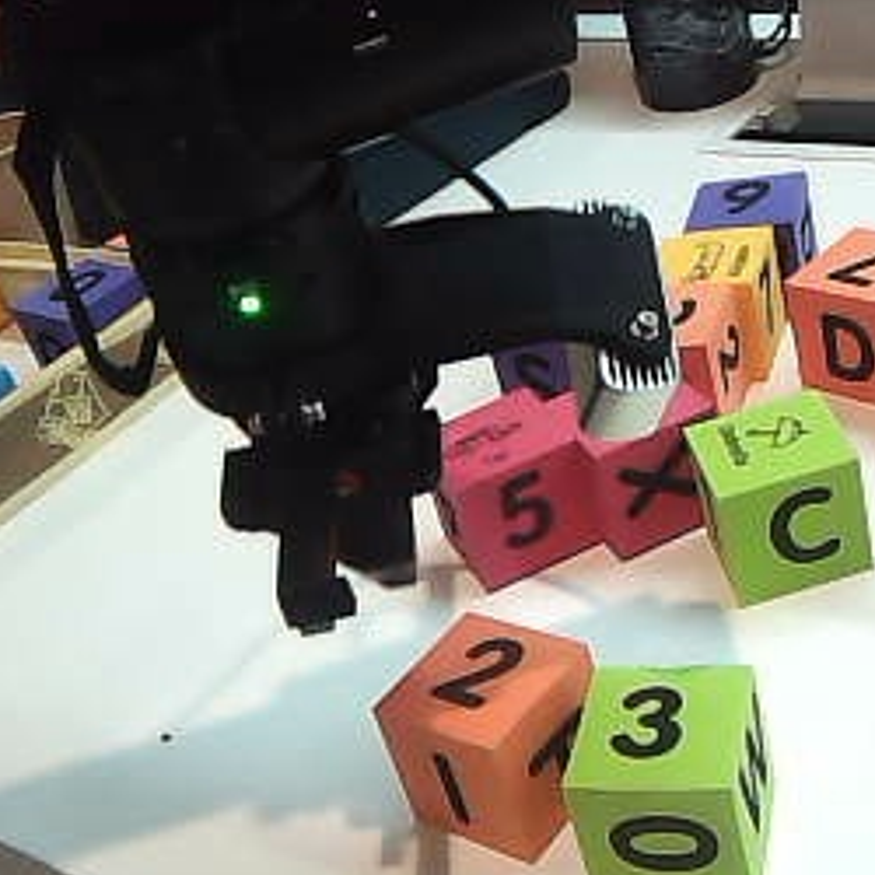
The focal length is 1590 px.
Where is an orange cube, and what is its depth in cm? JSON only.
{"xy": [481, 729], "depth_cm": 47.6}
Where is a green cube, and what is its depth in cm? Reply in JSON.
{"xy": [670, 789], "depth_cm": 44.0}
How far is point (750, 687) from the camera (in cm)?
46.5
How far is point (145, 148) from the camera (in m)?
0.350
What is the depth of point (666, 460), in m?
0.591
